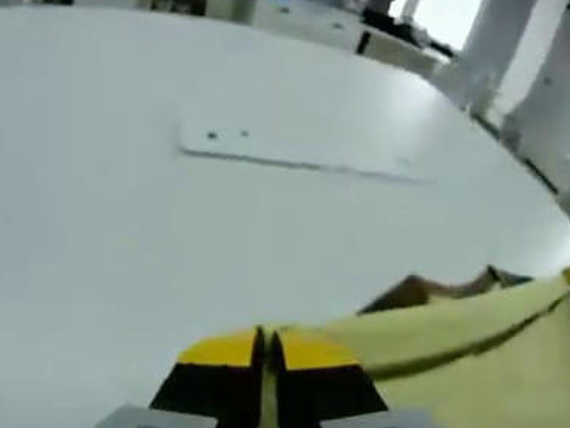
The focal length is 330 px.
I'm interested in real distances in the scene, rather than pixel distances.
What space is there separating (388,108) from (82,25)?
0.618 meters

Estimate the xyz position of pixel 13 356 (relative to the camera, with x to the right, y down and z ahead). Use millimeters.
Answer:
(-133, 74, 111)

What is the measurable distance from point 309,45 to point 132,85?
0.575m

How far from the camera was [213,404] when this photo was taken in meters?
0.072

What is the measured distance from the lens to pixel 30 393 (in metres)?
0.102

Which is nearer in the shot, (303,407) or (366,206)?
(303,407)

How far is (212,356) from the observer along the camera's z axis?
0.315 ft

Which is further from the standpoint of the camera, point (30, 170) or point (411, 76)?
point (411, 76)

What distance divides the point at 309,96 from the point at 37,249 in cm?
40.5

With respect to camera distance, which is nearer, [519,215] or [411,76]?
[519,215]

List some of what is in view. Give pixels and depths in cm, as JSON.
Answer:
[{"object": "flat white sheet", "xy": [300, 147], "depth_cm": 33.4}]

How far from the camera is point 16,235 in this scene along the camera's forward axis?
6.29 inches

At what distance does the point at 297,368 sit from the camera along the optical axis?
89 mm

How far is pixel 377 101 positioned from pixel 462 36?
4.797 meters

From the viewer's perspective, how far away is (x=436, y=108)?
0.678 metres

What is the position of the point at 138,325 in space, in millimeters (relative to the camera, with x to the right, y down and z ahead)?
(-76, 60, 154)

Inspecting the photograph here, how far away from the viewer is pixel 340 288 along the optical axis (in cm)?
21.8

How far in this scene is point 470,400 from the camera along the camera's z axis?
152 millimetres
